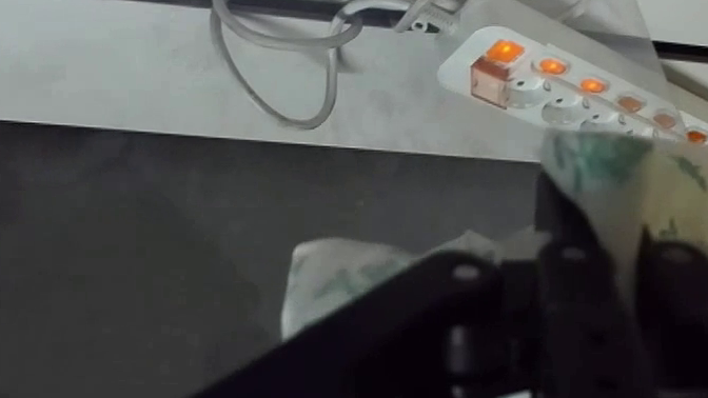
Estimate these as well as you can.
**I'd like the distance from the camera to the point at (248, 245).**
68.7 centimetres

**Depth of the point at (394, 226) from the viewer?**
71.0 centimetres

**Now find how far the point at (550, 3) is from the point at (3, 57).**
42.8 centimetres

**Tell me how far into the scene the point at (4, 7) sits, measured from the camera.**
59.3 centimetres

